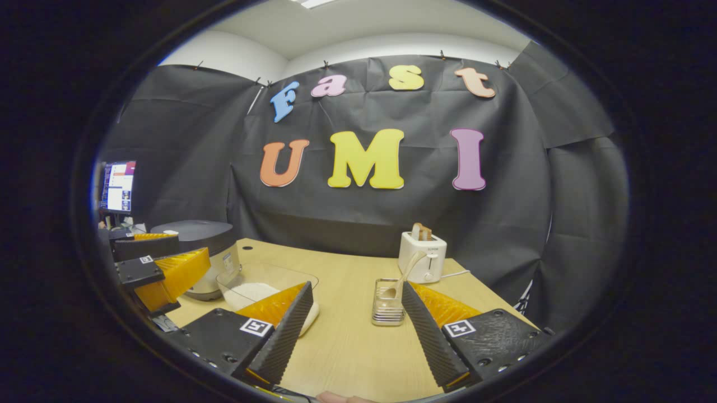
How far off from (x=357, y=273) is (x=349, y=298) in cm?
18.2

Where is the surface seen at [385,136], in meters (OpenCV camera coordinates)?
(0.138, -0.431, 0.766)

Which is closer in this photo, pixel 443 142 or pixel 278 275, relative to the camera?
pixel 278 275

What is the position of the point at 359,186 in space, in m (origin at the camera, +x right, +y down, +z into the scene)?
(0.017, -0.165, 0.824)

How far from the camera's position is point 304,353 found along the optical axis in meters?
0.236

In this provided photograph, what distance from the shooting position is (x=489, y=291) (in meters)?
0.440

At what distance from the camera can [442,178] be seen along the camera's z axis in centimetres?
69.3

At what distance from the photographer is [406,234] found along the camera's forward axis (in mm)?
702

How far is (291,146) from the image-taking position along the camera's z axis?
0.932 m

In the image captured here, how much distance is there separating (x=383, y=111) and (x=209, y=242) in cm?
93.2

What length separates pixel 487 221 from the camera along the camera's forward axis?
2.185ft

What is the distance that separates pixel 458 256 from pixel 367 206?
499mm

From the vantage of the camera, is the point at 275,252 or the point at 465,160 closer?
the point at 465,160

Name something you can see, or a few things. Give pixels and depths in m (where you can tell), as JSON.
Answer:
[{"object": "rice dish", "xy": [260, 291]}, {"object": "holder", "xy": [387, 303], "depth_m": 0.342}, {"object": "cooker", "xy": [196, 238]}]

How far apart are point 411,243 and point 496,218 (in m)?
0.453

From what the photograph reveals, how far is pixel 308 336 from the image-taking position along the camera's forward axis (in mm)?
290

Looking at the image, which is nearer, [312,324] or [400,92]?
[312,324]

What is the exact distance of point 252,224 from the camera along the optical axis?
1.024 meters
